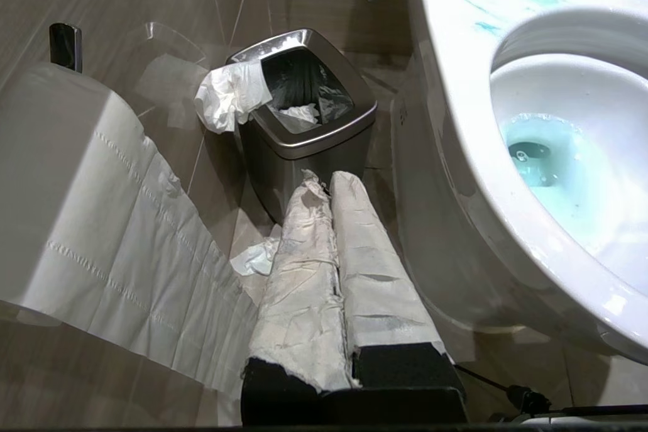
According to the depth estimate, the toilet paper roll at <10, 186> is 16.4 centimeters from the camera.
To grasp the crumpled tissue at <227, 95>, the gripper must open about 10.7 centimeters.
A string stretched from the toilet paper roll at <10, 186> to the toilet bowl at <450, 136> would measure 39.8 centimeters.
